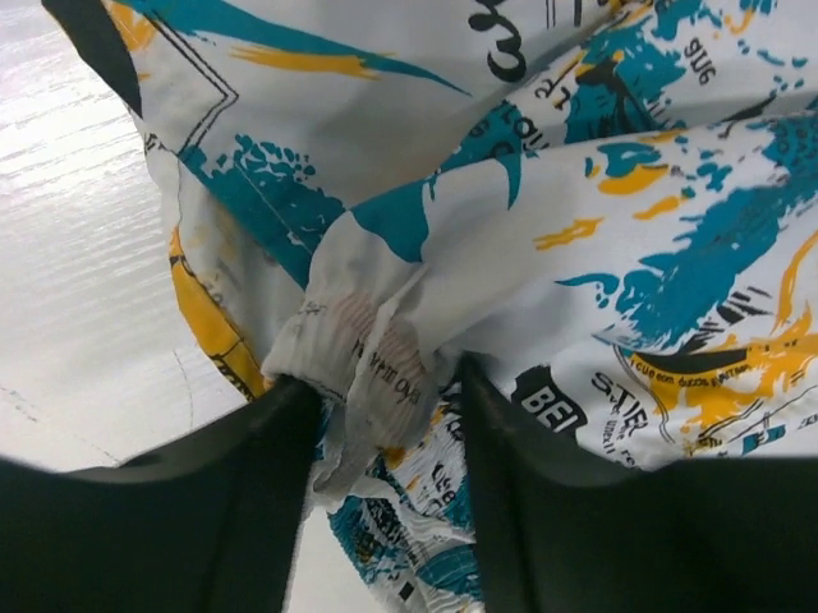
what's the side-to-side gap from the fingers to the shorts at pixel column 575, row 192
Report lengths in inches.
right 1.9 inches

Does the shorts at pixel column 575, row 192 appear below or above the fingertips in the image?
above

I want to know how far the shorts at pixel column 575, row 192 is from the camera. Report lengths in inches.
approx. 4.9 inches

